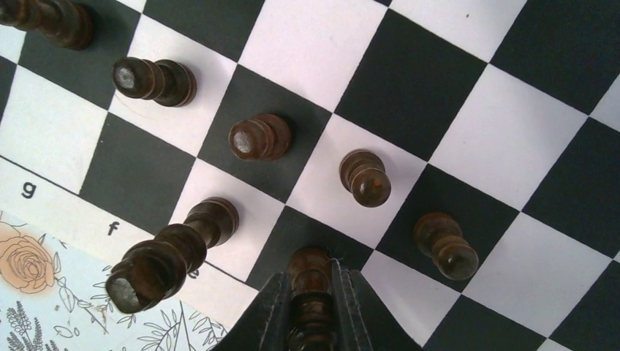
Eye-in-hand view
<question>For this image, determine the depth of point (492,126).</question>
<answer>10.5 cm.</answer>
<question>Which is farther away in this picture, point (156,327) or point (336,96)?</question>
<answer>Point (156,327).</answer>
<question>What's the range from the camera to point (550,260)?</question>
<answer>11.2 cm.</answer>
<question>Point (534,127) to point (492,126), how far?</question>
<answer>1.3 cm.</answer>
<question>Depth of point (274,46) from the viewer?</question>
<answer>10.6 cm.</answer>
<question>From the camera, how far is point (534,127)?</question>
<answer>10.3 cm.</answer>
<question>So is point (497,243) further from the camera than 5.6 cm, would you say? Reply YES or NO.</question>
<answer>YES.</answer>
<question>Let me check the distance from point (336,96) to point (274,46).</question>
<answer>2.7 cm.</answer>
